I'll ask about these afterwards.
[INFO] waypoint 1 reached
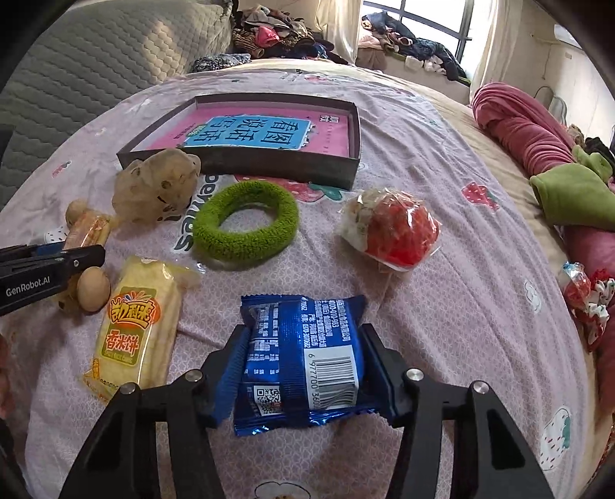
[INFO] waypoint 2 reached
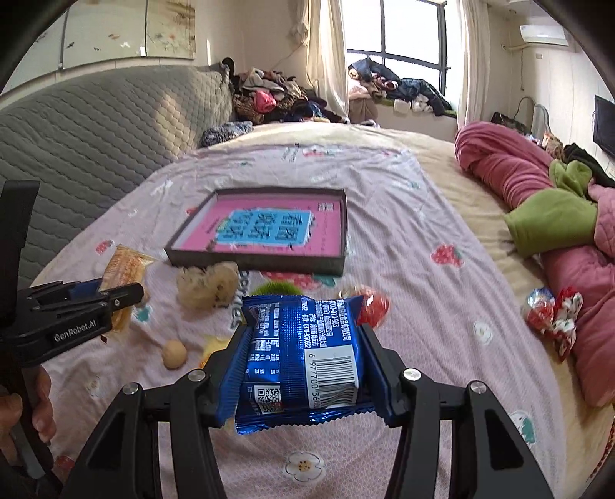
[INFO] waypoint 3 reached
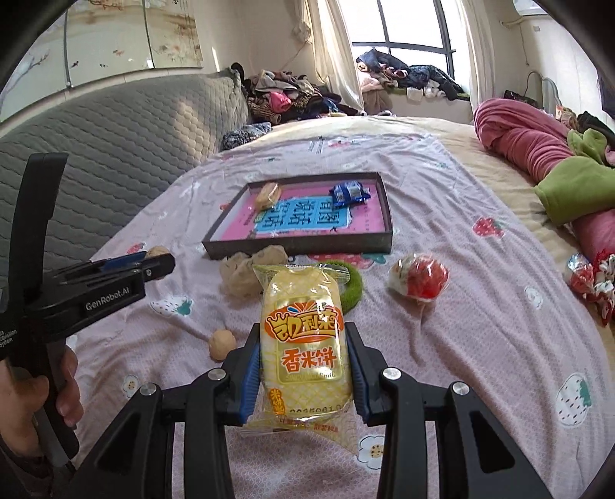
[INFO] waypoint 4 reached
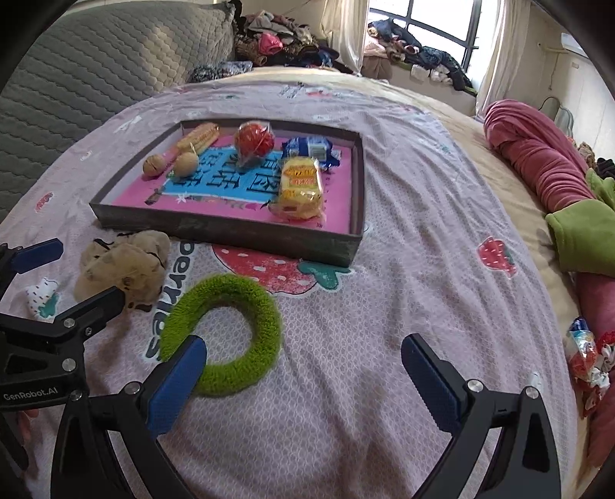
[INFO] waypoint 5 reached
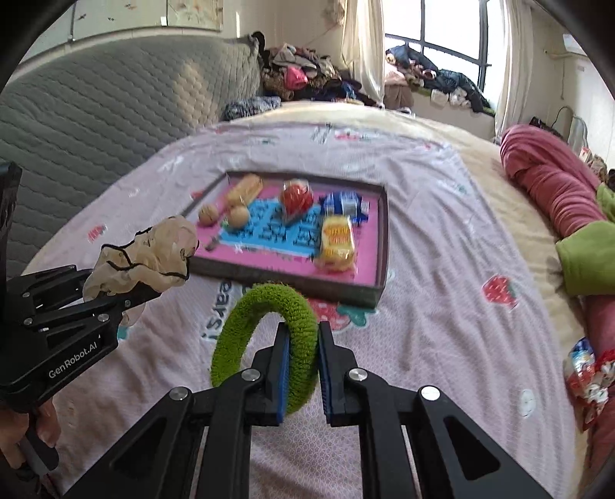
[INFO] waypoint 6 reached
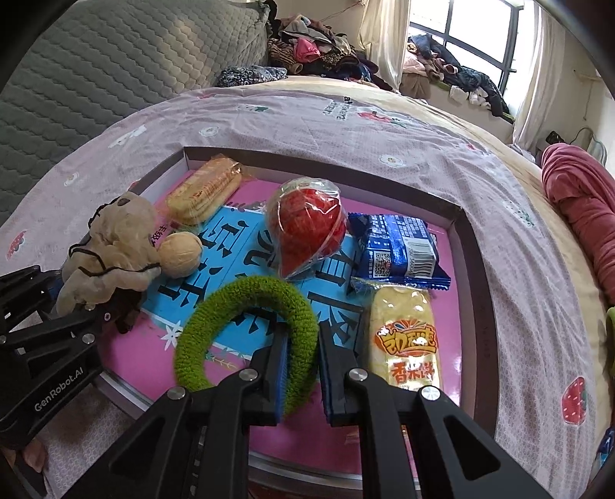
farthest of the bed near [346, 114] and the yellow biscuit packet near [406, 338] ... bed
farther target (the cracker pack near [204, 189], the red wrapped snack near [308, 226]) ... cracker pack
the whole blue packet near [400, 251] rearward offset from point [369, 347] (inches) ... 1.5
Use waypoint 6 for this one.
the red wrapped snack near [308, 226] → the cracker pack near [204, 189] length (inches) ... 4.1
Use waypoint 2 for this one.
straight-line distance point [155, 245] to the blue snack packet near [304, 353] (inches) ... 17.4
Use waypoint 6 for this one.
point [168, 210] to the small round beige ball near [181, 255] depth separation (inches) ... 1.1
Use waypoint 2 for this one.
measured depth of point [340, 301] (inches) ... 4.7
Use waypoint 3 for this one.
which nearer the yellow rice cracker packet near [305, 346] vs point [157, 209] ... yellow rice cracker packet near [305, 346]
